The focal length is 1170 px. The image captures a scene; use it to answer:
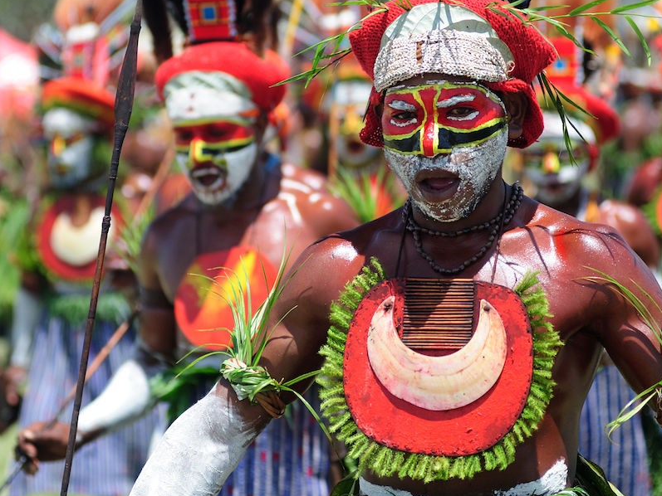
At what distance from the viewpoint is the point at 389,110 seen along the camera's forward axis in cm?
260

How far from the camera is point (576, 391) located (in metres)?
2.58

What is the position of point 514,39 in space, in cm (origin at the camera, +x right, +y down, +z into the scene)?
(41, -46, 260)

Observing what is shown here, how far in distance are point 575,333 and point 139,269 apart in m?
1.93

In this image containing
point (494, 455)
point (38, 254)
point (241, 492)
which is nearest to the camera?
point (494, 455)

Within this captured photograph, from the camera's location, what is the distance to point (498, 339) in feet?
8.08

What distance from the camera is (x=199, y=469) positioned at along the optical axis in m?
2.60

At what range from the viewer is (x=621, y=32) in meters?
11.3

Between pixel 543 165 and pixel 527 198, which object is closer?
pixel 527 198

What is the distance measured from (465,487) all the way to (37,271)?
14.7 ft

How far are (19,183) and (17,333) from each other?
21.1 ft

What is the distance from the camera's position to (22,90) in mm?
12946

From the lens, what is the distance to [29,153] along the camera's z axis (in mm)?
11805

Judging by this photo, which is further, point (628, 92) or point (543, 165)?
point (628, 92)

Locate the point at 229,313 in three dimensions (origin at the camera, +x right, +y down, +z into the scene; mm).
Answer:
(-325, 209, 3758)

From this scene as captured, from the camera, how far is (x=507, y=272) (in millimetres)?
2562

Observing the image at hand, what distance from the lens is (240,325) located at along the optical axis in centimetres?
264

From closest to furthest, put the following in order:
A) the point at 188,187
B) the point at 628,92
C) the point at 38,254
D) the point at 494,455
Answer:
the point at 494,455 < the point at 188,187 < the point at 38,254 < the point at 628,92

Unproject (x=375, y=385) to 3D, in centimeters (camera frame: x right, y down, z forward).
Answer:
(9, 29, 250)

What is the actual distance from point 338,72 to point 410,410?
16.0 feet

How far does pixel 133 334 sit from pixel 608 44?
3.07 meters

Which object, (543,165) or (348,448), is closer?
(348,448)

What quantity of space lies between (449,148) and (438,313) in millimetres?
357
